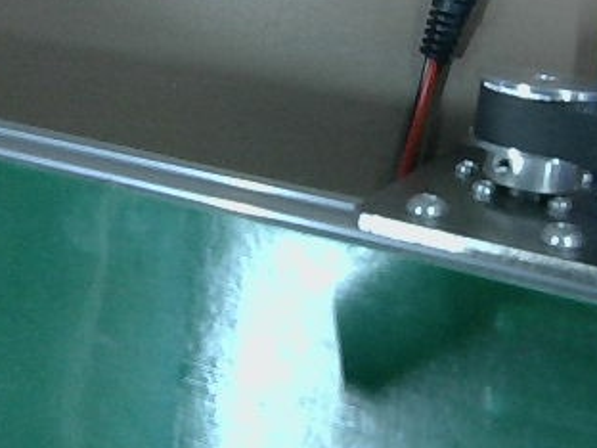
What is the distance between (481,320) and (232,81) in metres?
0.12

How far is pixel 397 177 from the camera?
0.727 feet

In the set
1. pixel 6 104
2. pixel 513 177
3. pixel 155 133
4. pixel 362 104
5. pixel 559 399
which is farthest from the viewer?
pixel 6 104

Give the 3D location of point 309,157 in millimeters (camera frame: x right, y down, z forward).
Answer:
(3, -17, 234)

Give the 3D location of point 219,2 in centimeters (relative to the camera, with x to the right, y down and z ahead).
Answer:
(-2.1, -5.9, 23.4)

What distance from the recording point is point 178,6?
0.24m

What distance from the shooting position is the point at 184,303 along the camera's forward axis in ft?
0.58

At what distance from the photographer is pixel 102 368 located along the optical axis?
0.19 meters

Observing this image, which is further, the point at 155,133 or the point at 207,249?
the point at 155,133

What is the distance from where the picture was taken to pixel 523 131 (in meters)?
0.16

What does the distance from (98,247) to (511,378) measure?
86 mm

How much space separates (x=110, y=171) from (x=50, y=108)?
95 millimetres

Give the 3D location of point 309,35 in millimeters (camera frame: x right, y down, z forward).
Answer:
(3, -49, 226)

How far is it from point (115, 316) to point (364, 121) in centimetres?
8.0

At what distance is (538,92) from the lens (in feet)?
0.53

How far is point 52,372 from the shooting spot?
0.20 meters

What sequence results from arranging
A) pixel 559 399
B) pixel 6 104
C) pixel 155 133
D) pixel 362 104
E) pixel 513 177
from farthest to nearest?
pixel 6 104, pixel 155 133, pixel 362 104, pixel 513 177, pixel 559 399

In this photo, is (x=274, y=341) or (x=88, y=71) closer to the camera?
(x=274, y=341)

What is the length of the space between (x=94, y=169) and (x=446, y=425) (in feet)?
0.28

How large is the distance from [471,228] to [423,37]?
70 millimetres

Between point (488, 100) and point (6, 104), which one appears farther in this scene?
point (6, 104)

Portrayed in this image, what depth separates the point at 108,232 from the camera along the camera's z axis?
0.18m

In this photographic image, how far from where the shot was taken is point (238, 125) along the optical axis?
0.24 metres
